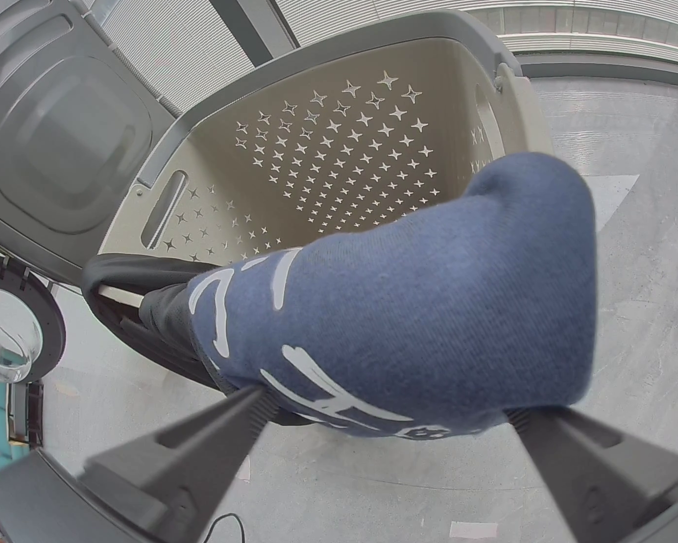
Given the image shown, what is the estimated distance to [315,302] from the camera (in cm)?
5.9

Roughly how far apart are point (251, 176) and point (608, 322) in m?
0.60

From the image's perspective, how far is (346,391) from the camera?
5.8cm

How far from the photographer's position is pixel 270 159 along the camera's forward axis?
35.0 cm

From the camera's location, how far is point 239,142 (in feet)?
1.06

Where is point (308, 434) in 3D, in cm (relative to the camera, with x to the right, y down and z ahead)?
(-6.2, 28.7, 41.1)

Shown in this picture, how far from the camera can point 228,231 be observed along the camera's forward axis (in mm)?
378

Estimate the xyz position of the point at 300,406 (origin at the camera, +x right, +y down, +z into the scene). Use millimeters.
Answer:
(-13, 42, 76)

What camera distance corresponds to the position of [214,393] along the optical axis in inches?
21.30

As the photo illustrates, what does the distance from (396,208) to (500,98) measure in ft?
1.00

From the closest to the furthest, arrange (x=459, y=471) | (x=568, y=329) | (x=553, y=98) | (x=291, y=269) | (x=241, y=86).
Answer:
(x=568, y=329)
(x=291, y=269)
(x=241, y=86)
(x=459, y=471)
(x=553, y=98)

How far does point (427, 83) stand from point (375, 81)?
5.2 centimetres

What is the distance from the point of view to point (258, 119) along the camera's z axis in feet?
0.94

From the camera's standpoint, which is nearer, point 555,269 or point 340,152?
point 555,269

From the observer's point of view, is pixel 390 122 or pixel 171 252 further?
pixel 171 252

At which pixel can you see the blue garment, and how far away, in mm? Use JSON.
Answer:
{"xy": [422, 310], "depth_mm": 47}

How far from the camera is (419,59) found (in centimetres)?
17.4

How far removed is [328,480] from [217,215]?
1.496 ft
